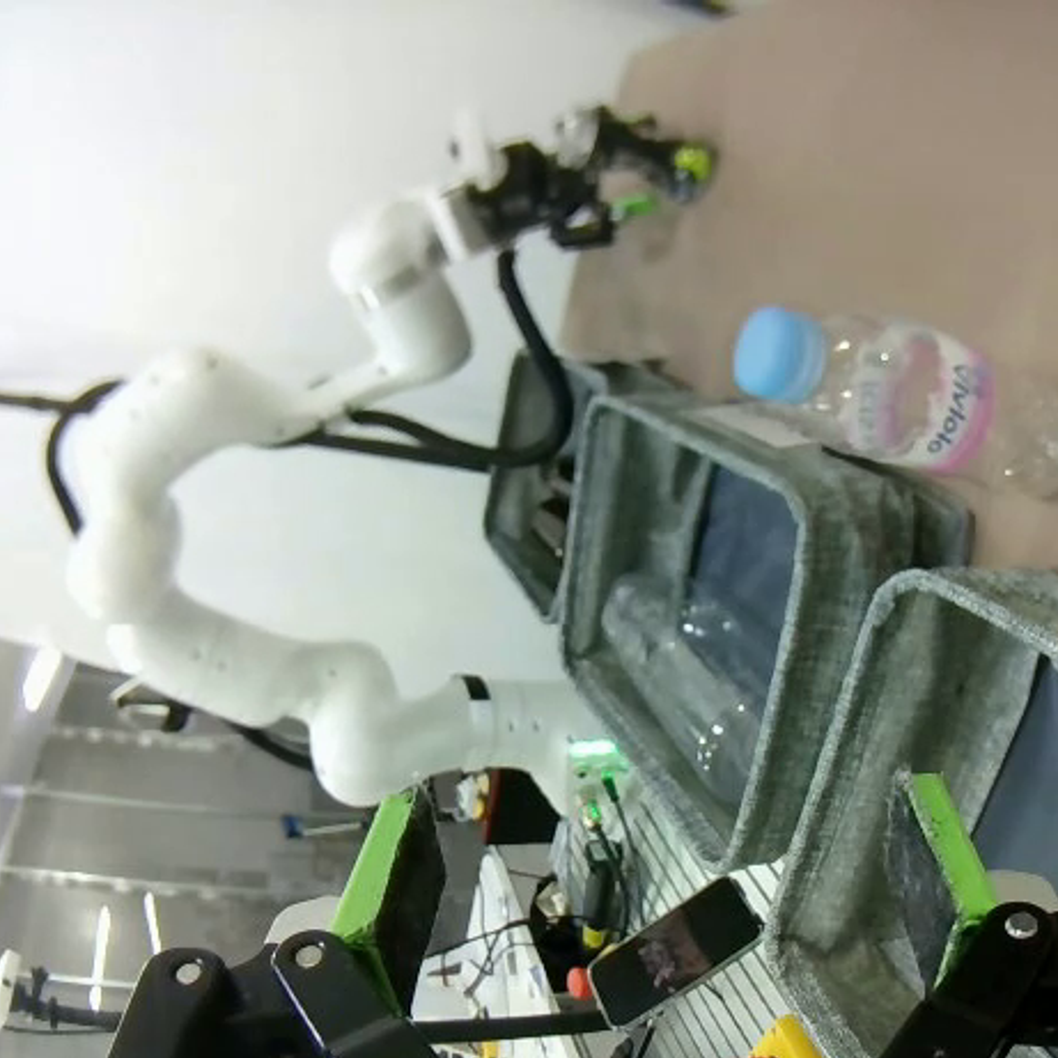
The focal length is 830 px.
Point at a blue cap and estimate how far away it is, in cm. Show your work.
Position in the image: (783, 343)
Edge pixels: (771, 400), (789, 310)
Span in pixels = sqrt((789 - 771)^2 + (400 - 310)^2) = 92 px
Real span ≈ 3.2 cm
Distance = focal length * real span / span in pixels = 830 * 3.2 / 92 = 28.9 cm
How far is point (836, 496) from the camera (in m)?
0.38
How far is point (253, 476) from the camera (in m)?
1.45
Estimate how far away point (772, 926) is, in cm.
39.5
